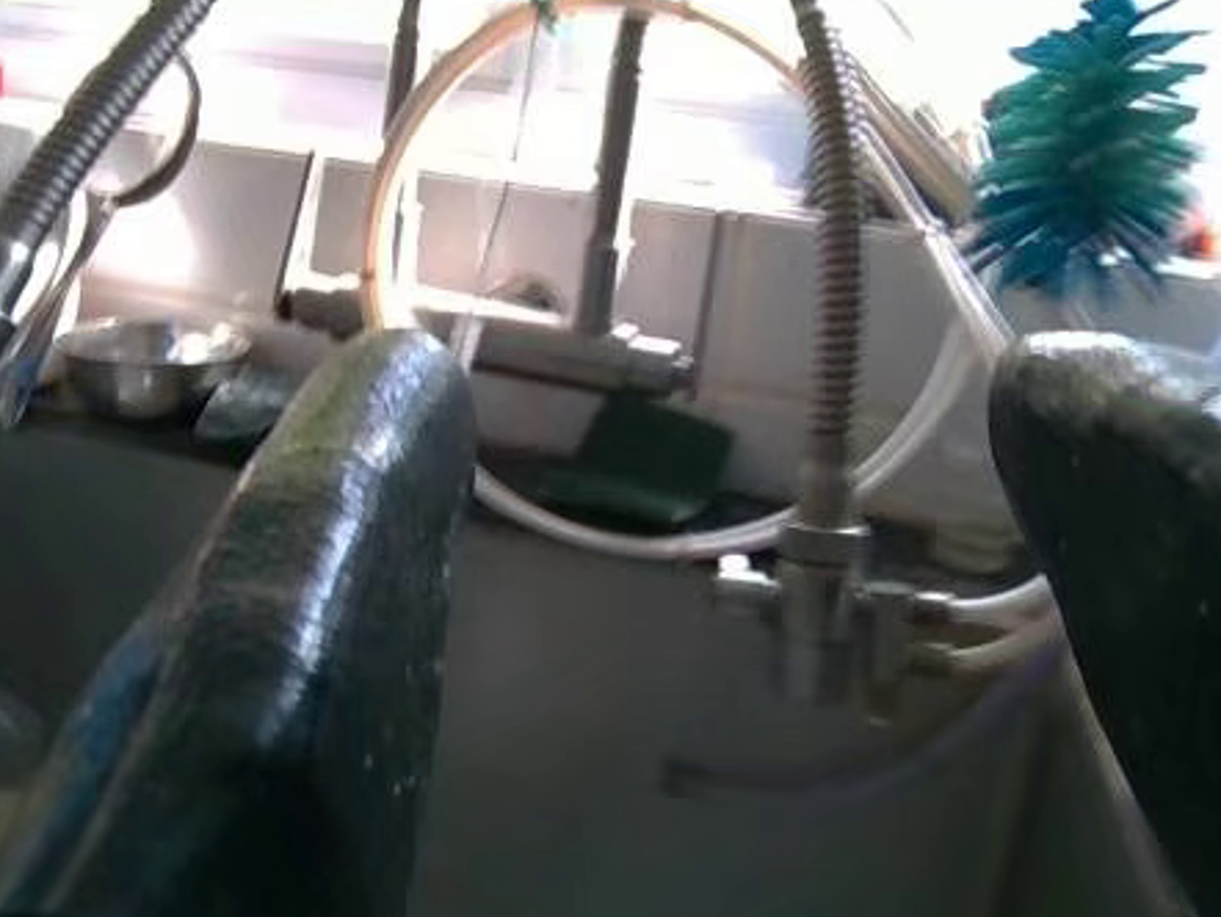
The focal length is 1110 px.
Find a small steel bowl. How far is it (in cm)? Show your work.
Location: (145, 371)
Endpoints: (63, 367), (232, 374)
Span in pixels = √((232 - 63)² + (374 - 367)²) = 169 px
Physical span ≈ 8.2 cm
Distance from the camera = focal length · physical span / span in pixels = 1110 · 8.2 / 169 = 53.9 cm
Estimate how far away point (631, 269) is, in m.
0.48
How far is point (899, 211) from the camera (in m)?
0.38
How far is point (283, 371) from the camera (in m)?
0.52
